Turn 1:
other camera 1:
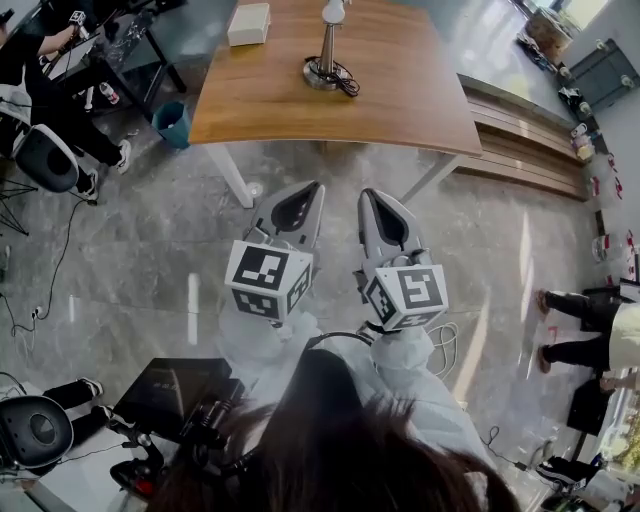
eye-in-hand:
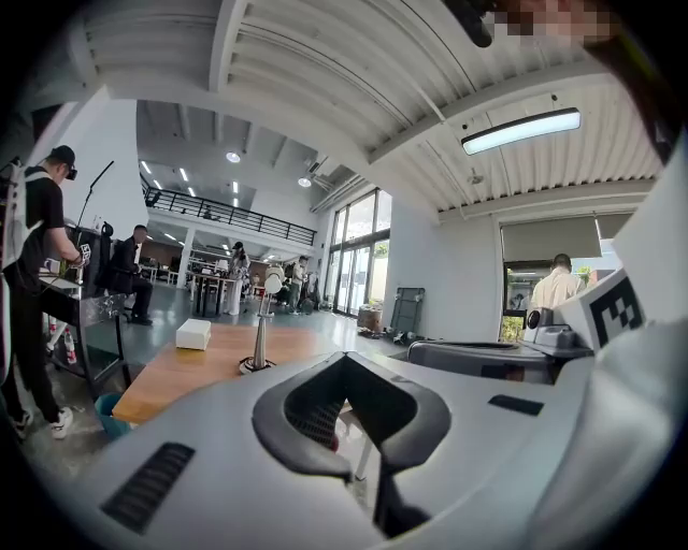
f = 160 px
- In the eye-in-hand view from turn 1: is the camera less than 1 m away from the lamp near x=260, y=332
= yes
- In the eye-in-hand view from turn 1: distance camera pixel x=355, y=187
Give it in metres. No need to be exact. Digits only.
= 5.7
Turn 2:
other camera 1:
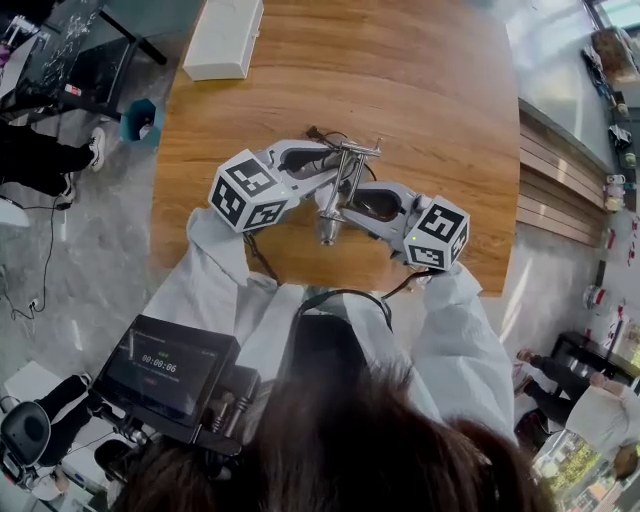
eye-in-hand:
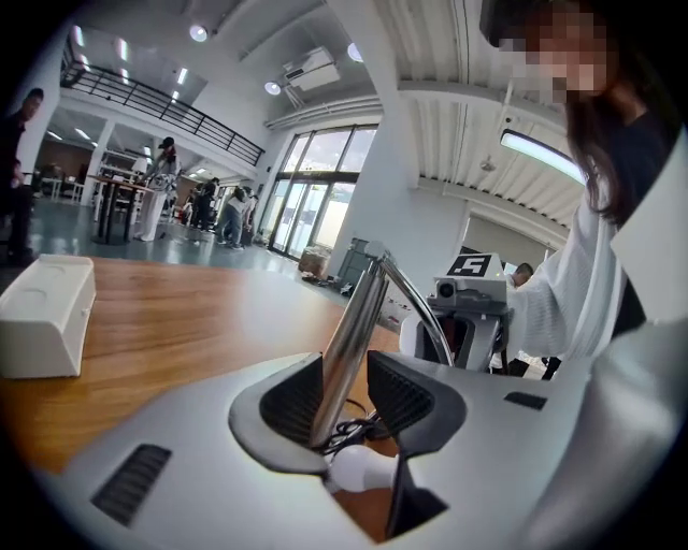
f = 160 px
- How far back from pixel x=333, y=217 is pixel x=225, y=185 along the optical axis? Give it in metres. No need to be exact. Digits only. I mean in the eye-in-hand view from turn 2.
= 1.5
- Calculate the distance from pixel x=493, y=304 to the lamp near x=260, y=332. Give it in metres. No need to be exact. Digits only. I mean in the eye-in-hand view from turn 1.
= 3.1
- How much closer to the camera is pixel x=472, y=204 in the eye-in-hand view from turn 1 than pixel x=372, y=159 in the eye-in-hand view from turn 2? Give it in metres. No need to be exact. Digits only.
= 0.9
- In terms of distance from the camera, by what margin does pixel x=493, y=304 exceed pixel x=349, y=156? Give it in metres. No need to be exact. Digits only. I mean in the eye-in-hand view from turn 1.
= 0.3
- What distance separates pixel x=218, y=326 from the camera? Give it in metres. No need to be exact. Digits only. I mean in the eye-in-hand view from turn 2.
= 0.3
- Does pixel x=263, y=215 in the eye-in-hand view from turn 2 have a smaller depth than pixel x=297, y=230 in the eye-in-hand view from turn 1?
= yes
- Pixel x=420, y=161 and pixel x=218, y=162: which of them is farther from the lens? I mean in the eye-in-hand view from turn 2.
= pixel x=218, y=162
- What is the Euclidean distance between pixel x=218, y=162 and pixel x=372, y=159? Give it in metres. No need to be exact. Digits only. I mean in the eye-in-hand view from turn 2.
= 5.2
